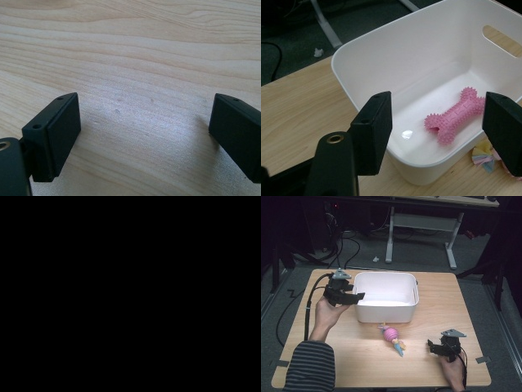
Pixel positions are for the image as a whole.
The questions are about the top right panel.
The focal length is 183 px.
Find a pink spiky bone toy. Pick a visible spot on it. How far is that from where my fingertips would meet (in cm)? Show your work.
Where the fingertips would meet: at (436, 105), depth: about 11.2 cm
Pink spiky bone toy: at (456, 115), depth: about 29.1 cm
Forward = object depth - fingertip depth = 29.1 - 11.2 = 17.9 cm
Right of the fingertips: about 4.9 cm
Down from the fingertips: about 2.7 cm
Straight-line distance = sqrt(forward^2 + right^2 + down^2) = sqrt(17.9^2 + 4.9^2 + 2.7^2) = 18.8 cm
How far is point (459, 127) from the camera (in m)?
0.318
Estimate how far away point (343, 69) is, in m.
0.232
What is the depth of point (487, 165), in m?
0.285
